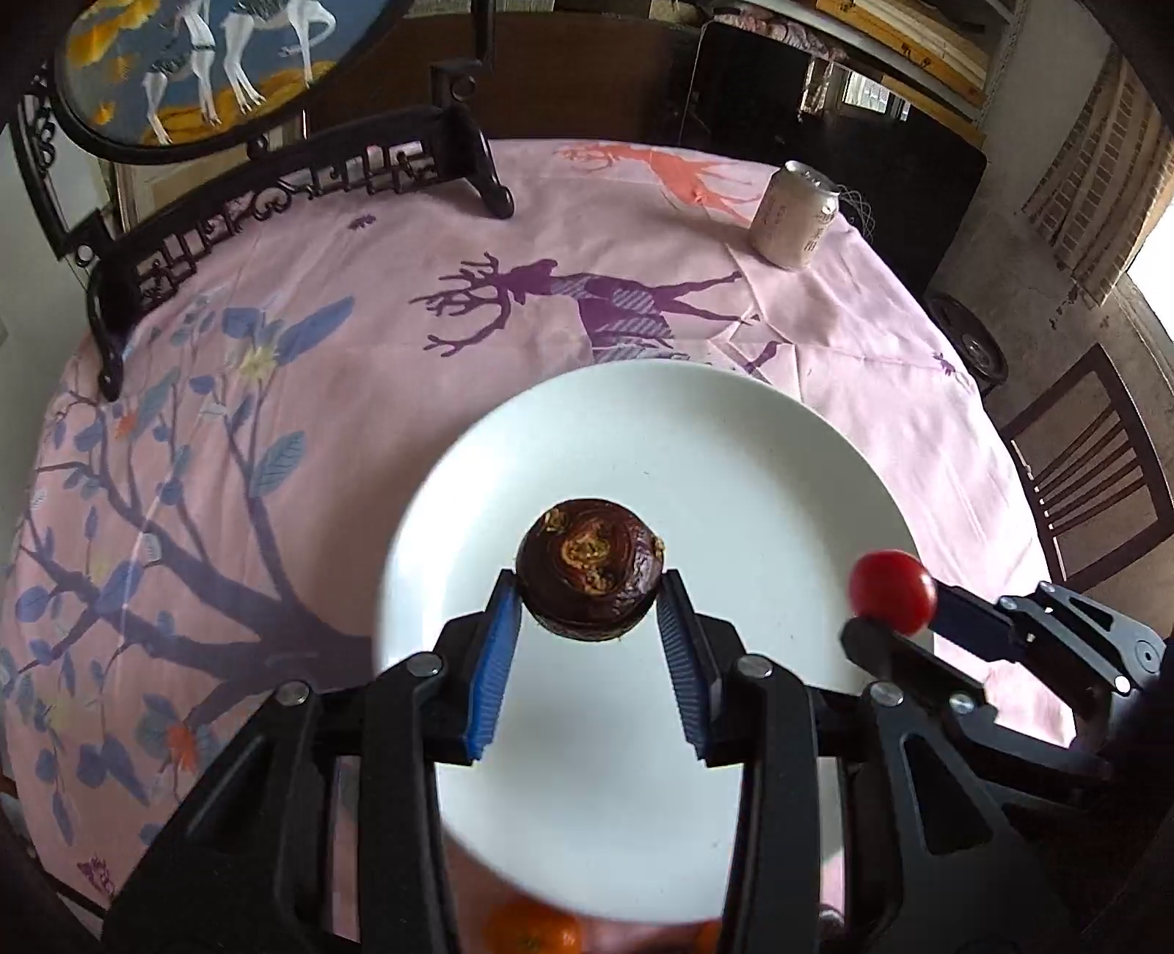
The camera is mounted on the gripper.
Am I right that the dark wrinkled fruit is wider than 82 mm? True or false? False.
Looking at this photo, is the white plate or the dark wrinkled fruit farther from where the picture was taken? The white plate.
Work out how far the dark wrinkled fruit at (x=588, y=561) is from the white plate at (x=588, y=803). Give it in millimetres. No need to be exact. 116 mm.
